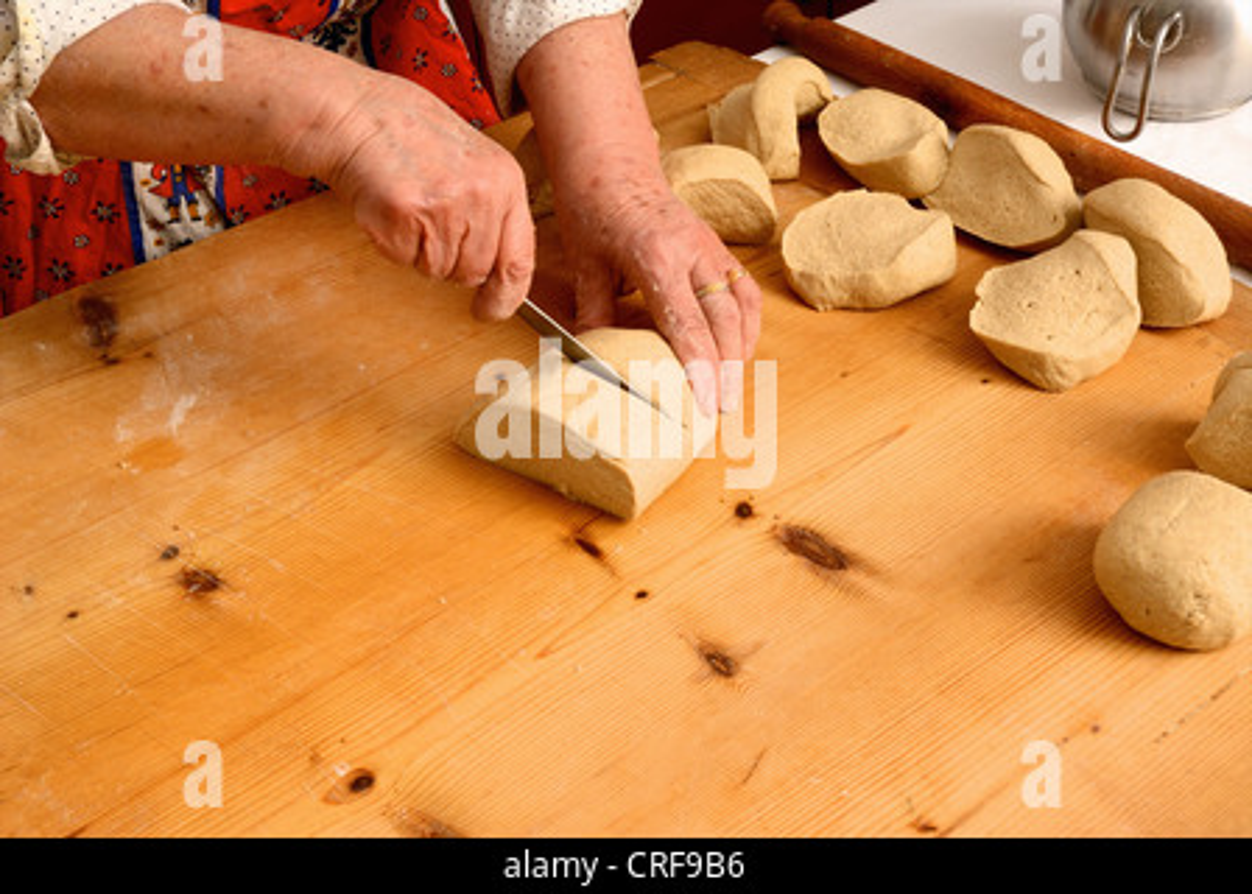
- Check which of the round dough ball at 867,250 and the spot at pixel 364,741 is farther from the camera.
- The round dough ball at 867,250
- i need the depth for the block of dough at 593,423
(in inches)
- 41.2 inches
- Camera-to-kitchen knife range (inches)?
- 43.2 inches
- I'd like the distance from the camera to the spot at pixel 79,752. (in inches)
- 37.6 inches
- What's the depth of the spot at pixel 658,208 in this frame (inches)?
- 45.6 inches
